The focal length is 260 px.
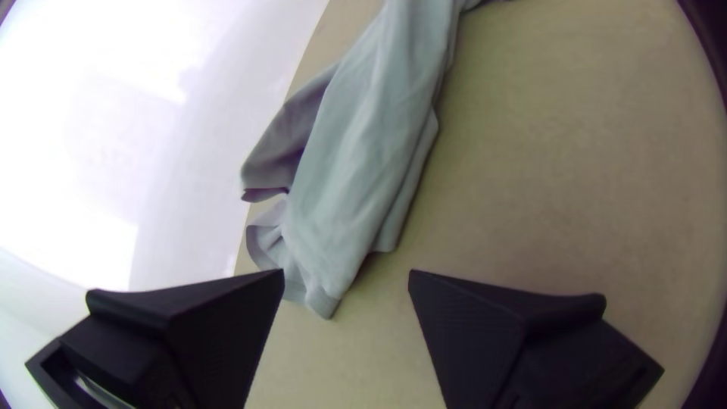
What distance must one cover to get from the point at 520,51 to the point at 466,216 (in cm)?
13.2

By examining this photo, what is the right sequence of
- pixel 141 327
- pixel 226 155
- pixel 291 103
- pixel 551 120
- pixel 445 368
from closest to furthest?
pixel 141 327 < pixel 445 368 < pixel 551 120 < pixel 291 103 < pixel 226 155

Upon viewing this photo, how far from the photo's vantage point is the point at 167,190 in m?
0.416

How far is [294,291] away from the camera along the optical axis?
24.1cm

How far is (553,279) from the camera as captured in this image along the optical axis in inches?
3.67

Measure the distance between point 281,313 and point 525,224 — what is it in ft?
0.764

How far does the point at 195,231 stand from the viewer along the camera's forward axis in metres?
0.451

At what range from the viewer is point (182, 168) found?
43.8 centimetres

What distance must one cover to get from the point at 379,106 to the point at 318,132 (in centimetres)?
6.0

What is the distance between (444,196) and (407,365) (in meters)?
0.108

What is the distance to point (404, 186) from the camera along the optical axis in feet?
0.559

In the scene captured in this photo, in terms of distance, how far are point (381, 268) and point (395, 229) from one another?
0.094 feet

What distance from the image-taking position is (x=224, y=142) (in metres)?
0.497

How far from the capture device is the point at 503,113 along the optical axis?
13.6 cm

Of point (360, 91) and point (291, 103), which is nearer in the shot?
point (360, 91)

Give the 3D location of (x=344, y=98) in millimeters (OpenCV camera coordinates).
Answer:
(-1, -90, 198)

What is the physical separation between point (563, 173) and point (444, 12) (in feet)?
0.517

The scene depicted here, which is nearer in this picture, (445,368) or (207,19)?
(445,368)

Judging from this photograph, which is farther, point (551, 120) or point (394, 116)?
point (394, 116)

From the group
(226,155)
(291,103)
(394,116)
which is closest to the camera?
(394,116)

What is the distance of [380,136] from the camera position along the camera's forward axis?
169 millimetres

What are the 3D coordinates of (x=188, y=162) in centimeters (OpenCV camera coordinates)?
(-31.0, -9.3, 44.7)

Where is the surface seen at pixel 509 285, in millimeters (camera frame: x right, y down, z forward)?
(83, 38, 110)
